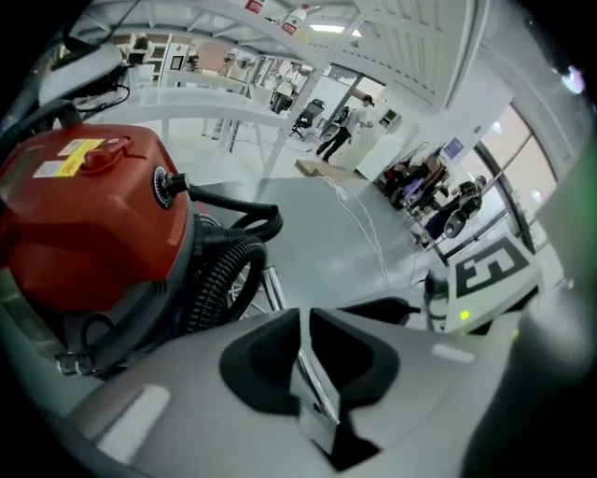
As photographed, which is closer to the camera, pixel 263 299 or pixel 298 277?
pixel 263 299

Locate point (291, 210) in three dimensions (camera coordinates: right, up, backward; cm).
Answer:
(-6.1, 16.5, -79.5)

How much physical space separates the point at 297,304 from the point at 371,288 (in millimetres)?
509

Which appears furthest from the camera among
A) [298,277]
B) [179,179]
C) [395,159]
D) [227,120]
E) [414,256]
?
[395,159]

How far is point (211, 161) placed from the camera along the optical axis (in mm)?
850

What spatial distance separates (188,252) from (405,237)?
7.605 ft

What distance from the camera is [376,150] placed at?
8.406 feet

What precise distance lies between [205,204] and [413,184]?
3410 mm

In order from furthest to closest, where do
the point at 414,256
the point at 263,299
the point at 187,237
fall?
the point at 414,256 > the point at 263,299 > the point at 187,237

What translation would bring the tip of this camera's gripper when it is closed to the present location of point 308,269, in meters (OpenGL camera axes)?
(0.020, -0.082, -0.509)

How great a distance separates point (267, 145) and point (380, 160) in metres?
2.350

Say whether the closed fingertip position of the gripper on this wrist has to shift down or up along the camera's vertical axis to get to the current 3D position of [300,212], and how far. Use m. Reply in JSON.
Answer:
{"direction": "up", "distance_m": 0.214}

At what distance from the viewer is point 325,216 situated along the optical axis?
3.096ft

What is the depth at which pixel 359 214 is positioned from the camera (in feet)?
4.244

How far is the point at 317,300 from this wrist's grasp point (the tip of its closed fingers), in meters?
0.487

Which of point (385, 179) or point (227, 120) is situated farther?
point (385, 179)

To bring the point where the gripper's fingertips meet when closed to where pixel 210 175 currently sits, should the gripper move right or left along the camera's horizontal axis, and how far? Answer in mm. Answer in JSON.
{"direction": "left", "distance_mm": 602}

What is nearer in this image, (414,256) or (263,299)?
(263,299)

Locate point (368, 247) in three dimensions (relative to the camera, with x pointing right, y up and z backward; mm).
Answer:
(508, -66, -1006)

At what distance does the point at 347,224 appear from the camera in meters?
1.038

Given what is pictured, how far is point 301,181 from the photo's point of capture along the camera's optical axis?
1071 mm

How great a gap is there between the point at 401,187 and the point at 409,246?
1.601m

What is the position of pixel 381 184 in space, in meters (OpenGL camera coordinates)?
(1.881, 1.308, -2.967)

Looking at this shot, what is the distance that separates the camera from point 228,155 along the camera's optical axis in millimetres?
988

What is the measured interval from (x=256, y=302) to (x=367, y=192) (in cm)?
218.3

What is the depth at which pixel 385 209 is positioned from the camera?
203.6 cm

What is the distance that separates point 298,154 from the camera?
7.852 ft
